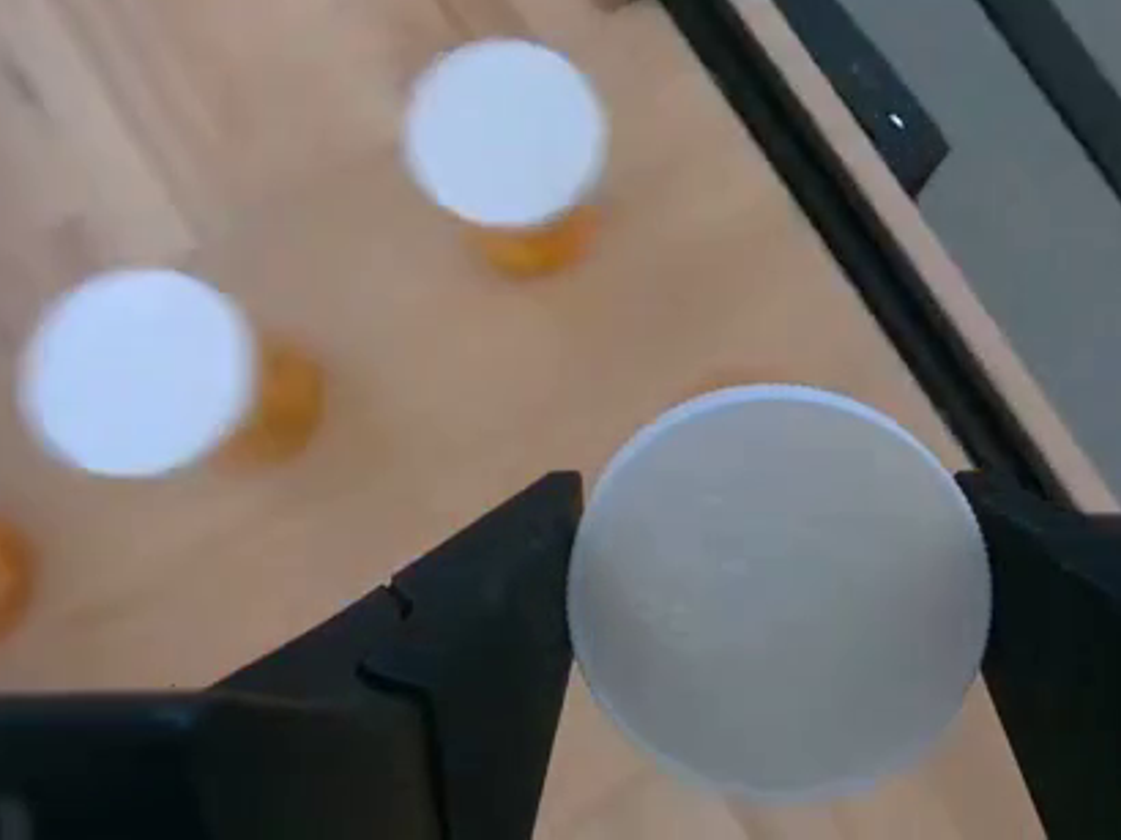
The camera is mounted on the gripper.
Question: Does a 10 cm opening suffice to grasp the white cap @ (138,370) across its width?
Answer: yes

Question: how far away is the white cap @ (138,370) from the camera in this shot
Answer: 19.1 cm

